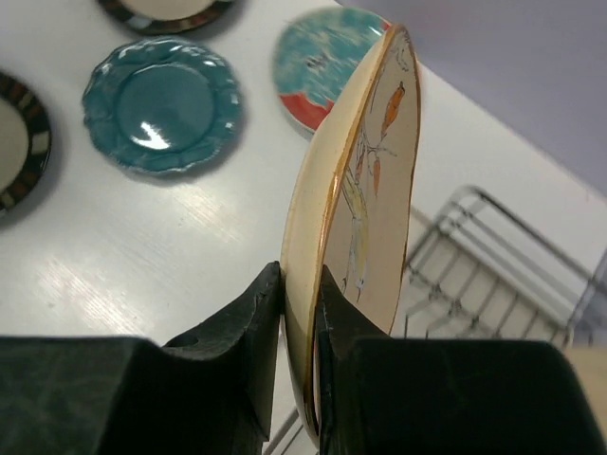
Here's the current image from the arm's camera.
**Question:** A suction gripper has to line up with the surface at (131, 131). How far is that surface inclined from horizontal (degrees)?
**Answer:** 7

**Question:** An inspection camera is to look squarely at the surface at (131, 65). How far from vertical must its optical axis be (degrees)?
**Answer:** 27

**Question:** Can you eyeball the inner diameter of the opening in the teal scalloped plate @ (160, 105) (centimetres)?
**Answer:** 18.3

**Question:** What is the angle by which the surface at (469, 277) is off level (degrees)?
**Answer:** 7

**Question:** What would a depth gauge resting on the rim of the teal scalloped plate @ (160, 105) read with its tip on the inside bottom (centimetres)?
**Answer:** 1.7

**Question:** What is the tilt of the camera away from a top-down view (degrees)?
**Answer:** 13

